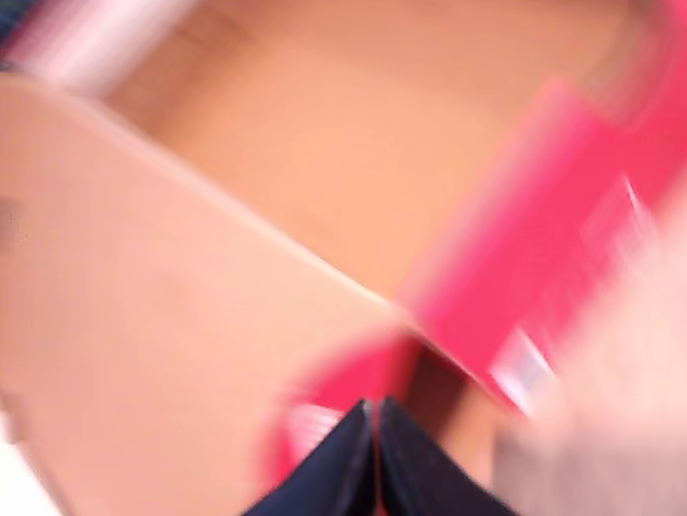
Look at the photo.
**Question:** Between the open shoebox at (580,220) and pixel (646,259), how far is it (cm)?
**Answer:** Straight line: 7.4 cm.

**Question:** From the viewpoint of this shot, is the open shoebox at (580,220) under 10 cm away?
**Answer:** no

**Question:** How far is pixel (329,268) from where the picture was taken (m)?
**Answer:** Maybe 0.222 m.

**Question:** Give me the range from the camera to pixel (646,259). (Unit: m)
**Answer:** 0.285 m from the camera.

